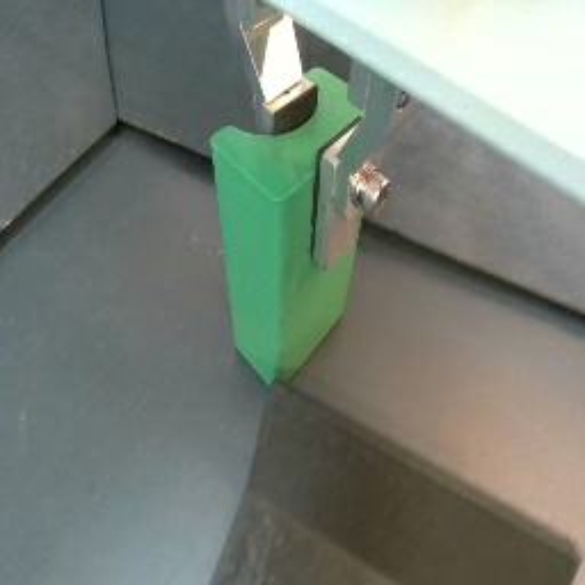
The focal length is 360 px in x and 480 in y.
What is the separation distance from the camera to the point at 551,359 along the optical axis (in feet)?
0.67

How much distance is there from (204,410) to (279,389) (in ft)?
0.18

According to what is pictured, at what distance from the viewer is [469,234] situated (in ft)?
0.73

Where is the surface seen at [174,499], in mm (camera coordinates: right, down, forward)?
(-51, 70, 163)

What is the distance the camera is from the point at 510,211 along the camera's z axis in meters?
0.22

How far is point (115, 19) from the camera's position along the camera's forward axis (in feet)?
0.95

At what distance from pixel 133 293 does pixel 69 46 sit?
168 millimetres

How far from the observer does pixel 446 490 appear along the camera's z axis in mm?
133

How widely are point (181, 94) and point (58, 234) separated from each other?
0.12m

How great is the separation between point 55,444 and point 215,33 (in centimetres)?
23.0

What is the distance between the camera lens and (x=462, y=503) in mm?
132

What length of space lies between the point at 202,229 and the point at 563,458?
229mm

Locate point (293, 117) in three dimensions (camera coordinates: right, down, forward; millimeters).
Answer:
(3, -52, 138)

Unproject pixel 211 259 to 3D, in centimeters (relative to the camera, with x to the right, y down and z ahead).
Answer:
(-4.9, -1.8, 23.4)

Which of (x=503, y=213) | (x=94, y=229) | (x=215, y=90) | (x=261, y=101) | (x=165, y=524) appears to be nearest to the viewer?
(x=261, y=101)

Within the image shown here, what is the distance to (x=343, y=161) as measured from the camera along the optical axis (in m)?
0.12

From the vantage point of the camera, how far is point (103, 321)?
20.9cm

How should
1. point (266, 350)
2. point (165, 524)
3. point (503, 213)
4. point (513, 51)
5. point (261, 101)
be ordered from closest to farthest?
point (513, 51) < point (261, 101) < point (165, 524) < point (266, 350) < point (503, 213)

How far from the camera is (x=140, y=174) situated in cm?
27.5

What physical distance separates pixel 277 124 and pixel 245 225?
0.104 ft

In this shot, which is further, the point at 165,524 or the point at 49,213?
the point at 49,213

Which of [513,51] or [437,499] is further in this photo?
[437,499]

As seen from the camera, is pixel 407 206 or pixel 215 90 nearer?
pixel 407 206
